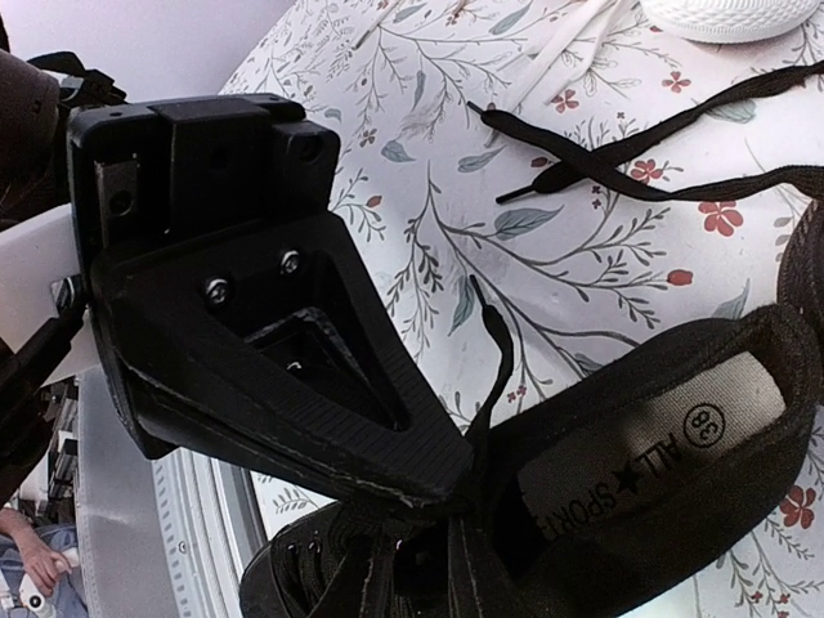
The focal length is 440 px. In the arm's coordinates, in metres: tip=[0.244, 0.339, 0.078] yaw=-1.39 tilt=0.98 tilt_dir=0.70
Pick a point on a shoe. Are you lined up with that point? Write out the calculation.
Shoe: pixel (625, 482)
Going straight down, the gripper lands at: (420, 530)
Offset right in the image ≈ 0.038 m
Offset up in the image ≈ 0.006 m
Image right, in the arm's axes = (cos(yaw), sin(yaw)) = (cos(-1.39), sin(-1.39)) = (0.180, -0.984)
Image up, in the arm's axes = (-sin(yaw), cos(yaw)) = (0.984, 0.180)
Move = offset right * image right + offset up * image up = 0.038 * (0.180, -0.984) + 0.006 * (0.984, 0.180) = (0.013, -0.036) m
Target = tip + move = (0.244, 0.339) + (0.013, -0.036) = (0.257, 0.303) m
Distance to move = sqrt(0.013^2 + (-0.036)^2) = 0.038 m
Lined up (within 0.02 m)? 0.038 >= 0.02, so no
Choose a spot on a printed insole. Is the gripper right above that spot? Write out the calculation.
Printed insole: pixel (639, 453)
Going straight down, the gripper lands at: (420, 530)
Offset right in the image ≈ 0.043 m
Offset up in the image ≈ 0.014 m
Image right, in the arm's axes = (cos(yaw), sin(yaw)) = (cos(-1.39), sin(-1.39)) = (0.180, -0.984)
Image up, in the arm's axes = (-sin(yaw), cos(yaw)) = (0.984, 0.180)
Move = offset right * image right + offset up * image up = 0.043 * (0.180, -0.984) + 0.014 * (0.984, 0.180) = (0.022, -0.040) m
Target = tip + move = (0.244, 0.339) + (0.022, -0.040) = (0.266, 0.299) m
Distance to move = sqrt(0.022^2 + (-0.040)^2) = 0.046 m
Lined up (within 0.02 m)? 0.046 >= 0.02, so no
